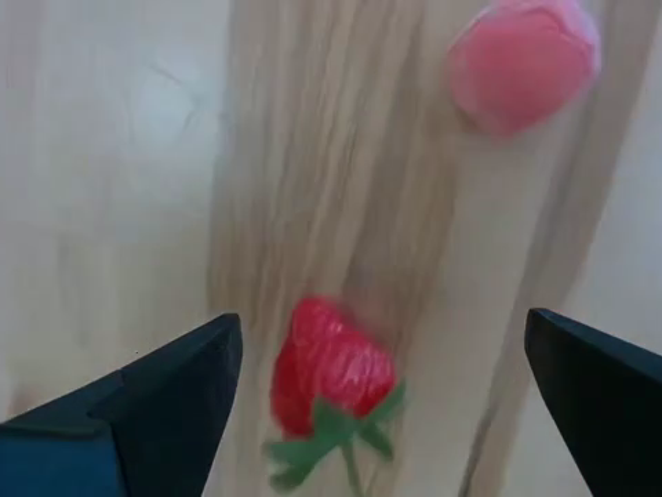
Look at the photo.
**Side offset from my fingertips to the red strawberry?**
0.012 m left.

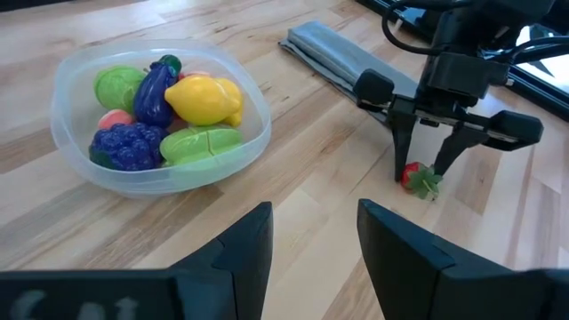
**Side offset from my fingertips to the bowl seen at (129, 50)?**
0.173 m left.

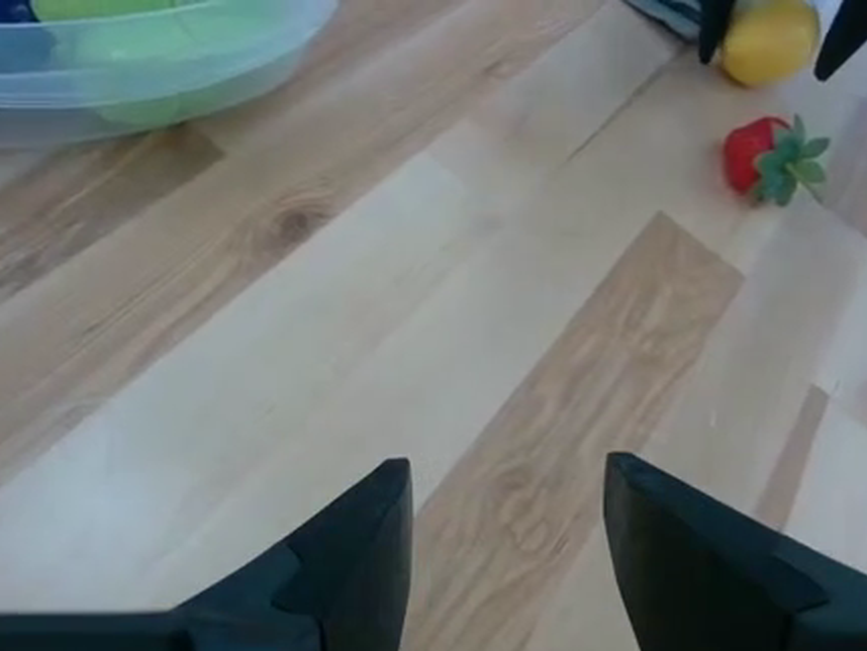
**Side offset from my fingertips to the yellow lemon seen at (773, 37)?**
0.144 m right.

